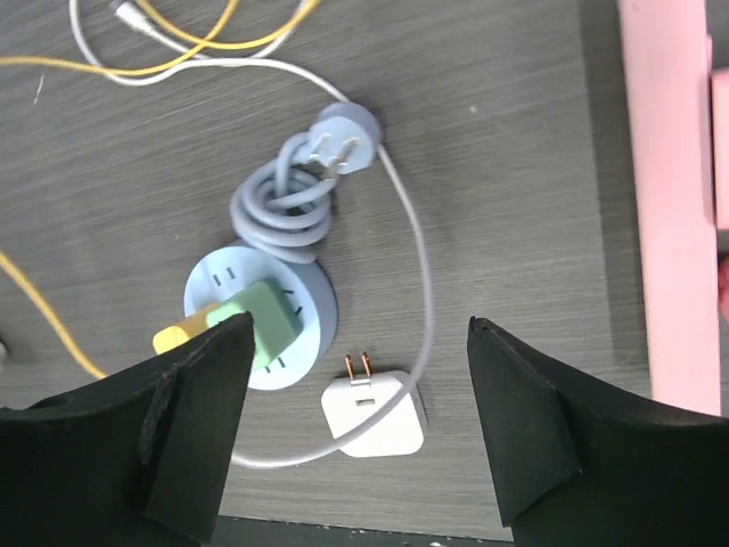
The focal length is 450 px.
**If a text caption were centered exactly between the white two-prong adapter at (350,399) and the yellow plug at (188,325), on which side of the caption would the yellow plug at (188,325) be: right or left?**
left

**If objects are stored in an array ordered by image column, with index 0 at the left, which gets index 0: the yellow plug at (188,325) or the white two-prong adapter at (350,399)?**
the yellow plug

